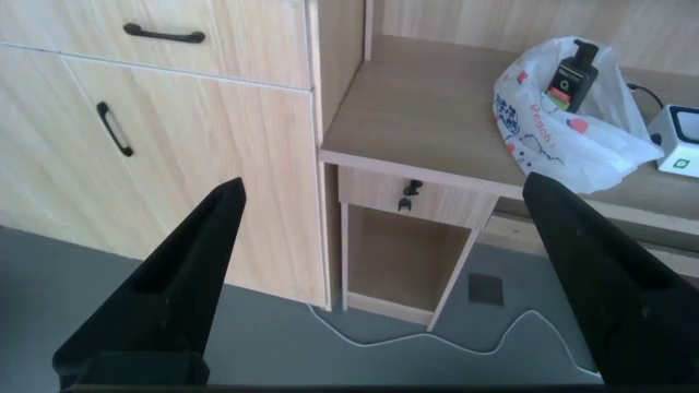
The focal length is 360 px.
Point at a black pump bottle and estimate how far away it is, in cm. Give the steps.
Pixel: (570, 76)
Edges: (558, 66), (591, 84)
Apparent size = √((591 - 558)² + (84 - 66)²) = 38 px
Physical size ≈ 6.0 cm
Depth = focal length × physical size / apparent size = 360 × 6.0 / 38 = 56.8 cm
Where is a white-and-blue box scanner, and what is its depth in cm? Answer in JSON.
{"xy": [679, 129], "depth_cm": 53.8}
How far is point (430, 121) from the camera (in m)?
0.615
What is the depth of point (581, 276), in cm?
9.7
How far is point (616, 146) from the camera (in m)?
0.469
